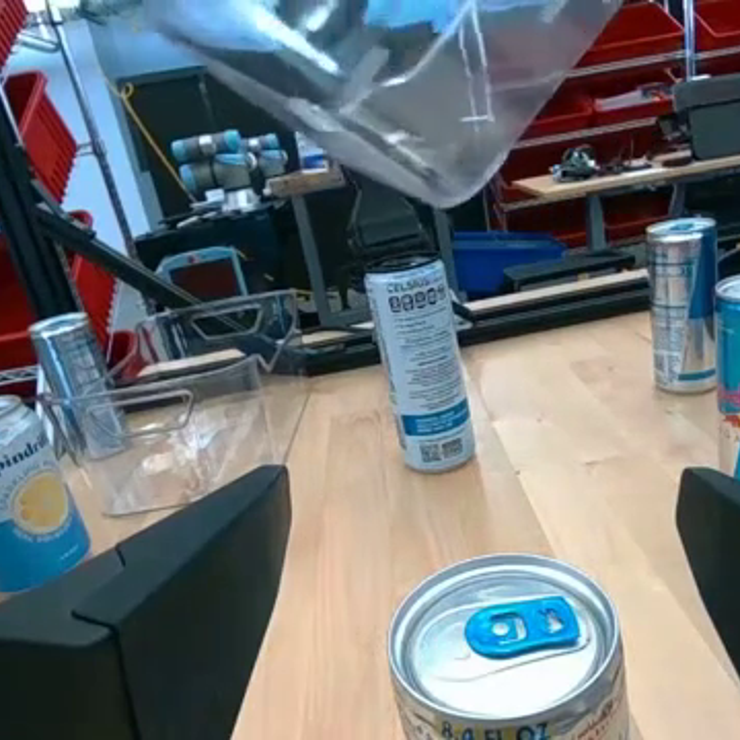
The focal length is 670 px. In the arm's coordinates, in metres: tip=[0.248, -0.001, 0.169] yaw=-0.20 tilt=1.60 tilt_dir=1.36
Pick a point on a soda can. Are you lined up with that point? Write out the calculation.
Soda can: at (506, 640)
Where the gripper would land, going straight down: below the image
Error right in the image ~ -0.003 m
Error up in the image ~ 0.056 m
Image right, in the arm's axes = (cos(yaw), sin(yaw)) = (cos(-0.20), sin(-0.20)) = (0.980, -0.199)
Image up, in the arm's axes = (-sin(yaw), cos(yaw)) = (0.199, 0.980)
Move = error right * image right + error up * image up = -0.003 * (0.980, -0.199) + 0.056 * (0.199, 0.980) = (0.008, 0.055) m
Target = tip + move = (0.248, -0.001) + (0.008, 0.055) = (0.256, 0.054) m
Distance to move = sqrt(0.008**2 + 0.055**2) = 0.056 m
Lined up (within 0.02 m)? 0.056 >= 0.02, so no
